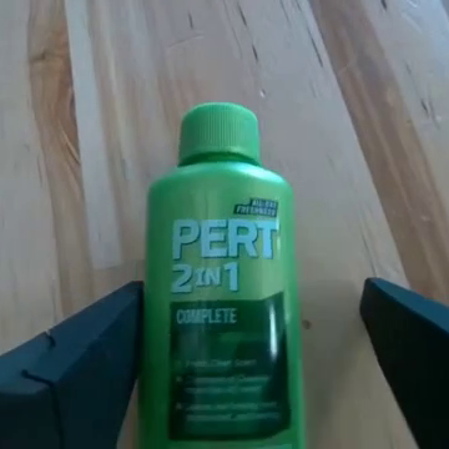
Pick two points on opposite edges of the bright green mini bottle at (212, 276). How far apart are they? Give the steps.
Actual size ≈ 3.4 cm
Opposite edges: (146, 276), (294, 276)
Size in pixels = 294 - 146 = 148 px
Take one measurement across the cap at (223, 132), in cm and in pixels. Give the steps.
Actual size ≈ 2.0 cm
Opposite edges: (181, 132), (258, 132)
Size in pixels = 258 - 181 = 77 px
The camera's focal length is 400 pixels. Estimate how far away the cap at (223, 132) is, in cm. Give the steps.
Depth = focal length × actual size / size in pixels = 400 × 2.0 / 77 = 10.4 cm
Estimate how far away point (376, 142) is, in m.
0.12
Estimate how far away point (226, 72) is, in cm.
13.1
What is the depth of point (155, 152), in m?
0.12
